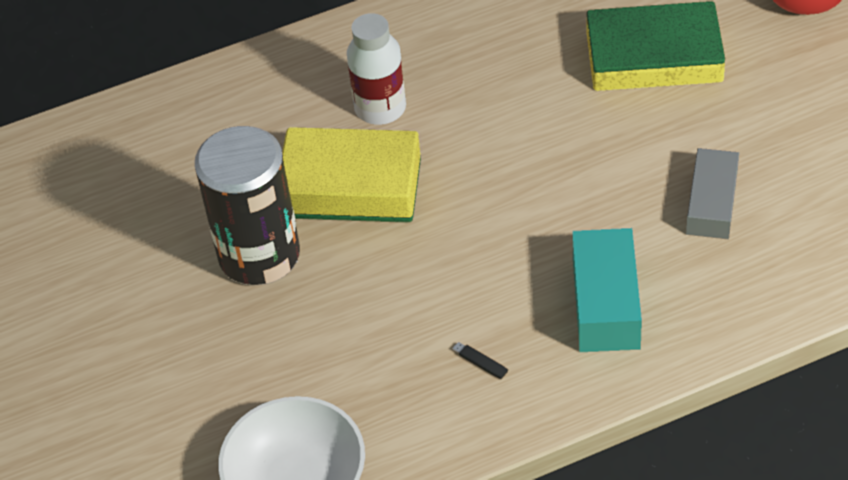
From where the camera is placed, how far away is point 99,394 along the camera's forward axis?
1413 millimetres

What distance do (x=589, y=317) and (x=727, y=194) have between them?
0.17m

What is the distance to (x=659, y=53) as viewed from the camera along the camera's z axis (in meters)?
1.56

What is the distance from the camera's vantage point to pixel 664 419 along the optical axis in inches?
54.76

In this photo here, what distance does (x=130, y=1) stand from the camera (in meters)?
2.89

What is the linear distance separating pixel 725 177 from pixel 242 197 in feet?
1.26

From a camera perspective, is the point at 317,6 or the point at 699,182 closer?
the point at 699,182

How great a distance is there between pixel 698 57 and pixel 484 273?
0.883ft

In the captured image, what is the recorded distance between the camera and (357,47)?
1512 mm

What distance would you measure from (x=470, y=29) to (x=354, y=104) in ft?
0.45

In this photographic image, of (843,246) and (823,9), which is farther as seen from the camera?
(823,9)

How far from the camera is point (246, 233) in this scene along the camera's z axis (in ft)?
4.63

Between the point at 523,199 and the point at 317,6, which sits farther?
the point at 317,6

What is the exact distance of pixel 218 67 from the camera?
1.62m

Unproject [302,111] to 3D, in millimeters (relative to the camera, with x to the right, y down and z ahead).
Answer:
(-103, -109, 1581)

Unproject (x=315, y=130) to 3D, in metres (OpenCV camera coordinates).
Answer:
(-0.089, -0.089, 1.520)

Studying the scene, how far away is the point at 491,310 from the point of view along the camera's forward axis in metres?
1.44
